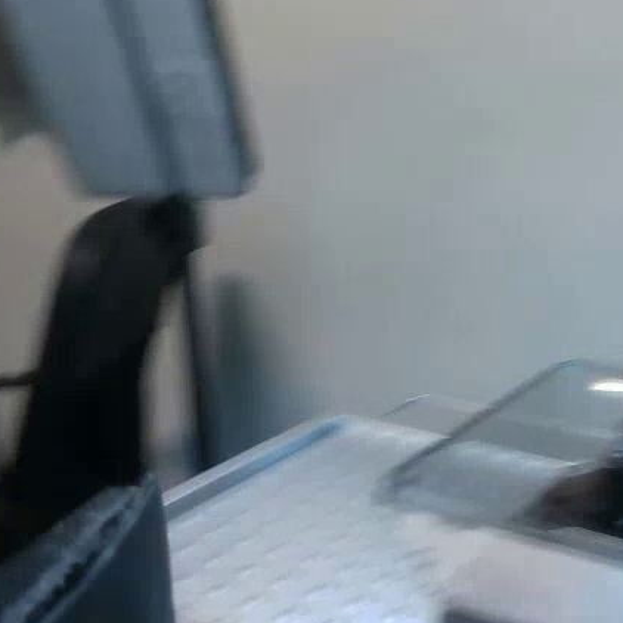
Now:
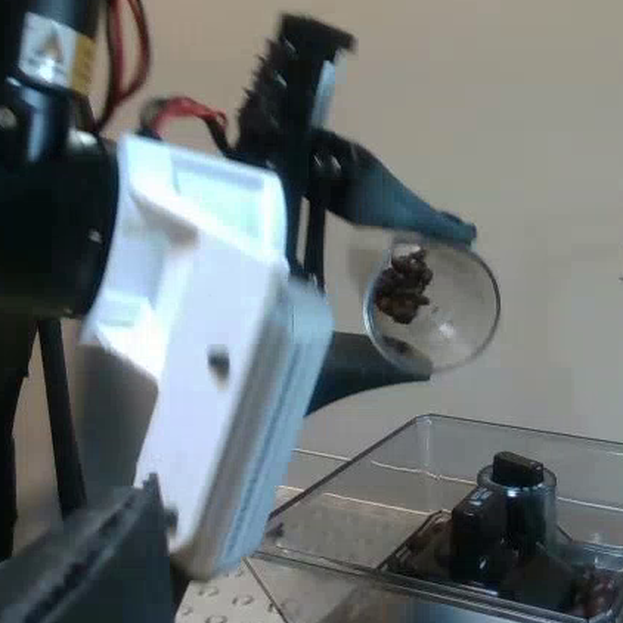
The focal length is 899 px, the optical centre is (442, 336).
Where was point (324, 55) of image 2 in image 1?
moved
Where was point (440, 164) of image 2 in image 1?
[569, 107]
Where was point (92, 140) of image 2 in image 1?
moved
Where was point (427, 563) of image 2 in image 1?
[572, 516]
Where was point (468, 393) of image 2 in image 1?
[596, 346]
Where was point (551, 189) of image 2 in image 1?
out of view
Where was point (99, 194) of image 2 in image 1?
moved
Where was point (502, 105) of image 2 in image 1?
out of view
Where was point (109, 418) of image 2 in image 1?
[242, 368]
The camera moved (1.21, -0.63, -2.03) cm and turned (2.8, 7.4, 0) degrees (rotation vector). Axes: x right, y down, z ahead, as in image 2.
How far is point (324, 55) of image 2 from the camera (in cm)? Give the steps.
Match in image 1: it moved, so can't triangulate
Depth by eye ≈ 30.6 cm
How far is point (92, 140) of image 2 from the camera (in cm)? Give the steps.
Match in image 1: it moved, so can't triangulate
Depth by eye ≈ 28.1 cm
